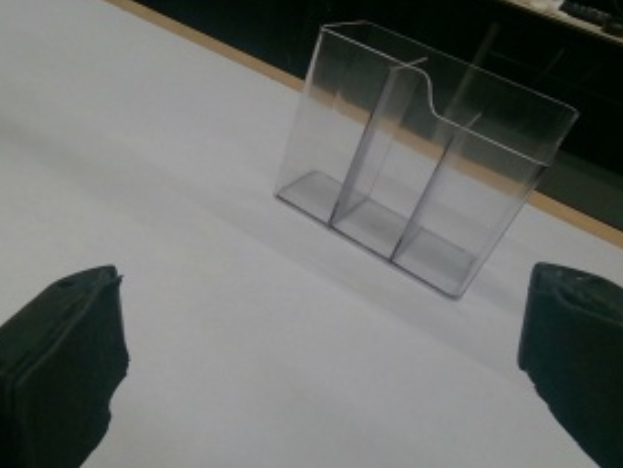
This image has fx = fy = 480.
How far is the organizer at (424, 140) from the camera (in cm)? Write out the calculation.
Physical span ≈ 12.3 cm
Opposite edges: (302, 97), (520, 207)
Span in pixels = √((520 − 302)² + (207 − 97)²) = 244 px
Distance = focal length × physical span / span in pixels = 480 × 12.3 / 244 = 24.2 cm
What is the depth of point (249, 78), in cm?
46.0
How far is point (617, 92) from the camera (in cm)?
144.0
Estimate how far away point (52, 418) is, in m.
0.07
